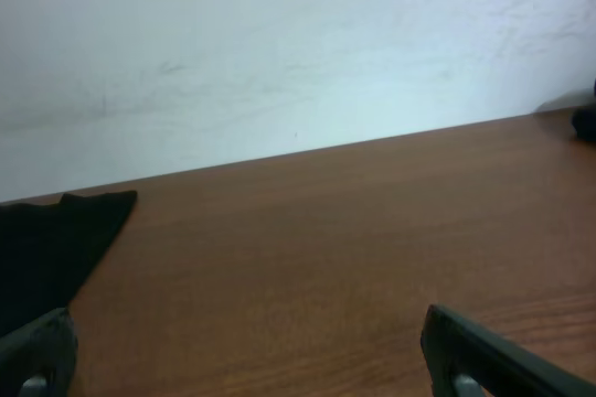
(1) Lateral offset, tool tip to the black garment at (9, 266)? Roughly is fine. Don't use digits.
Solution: Left by twenty-nine centimetres.
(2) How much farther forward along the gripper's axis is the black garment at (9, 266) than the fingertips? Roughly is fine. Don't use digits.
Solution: Twenty-eight centimetres.
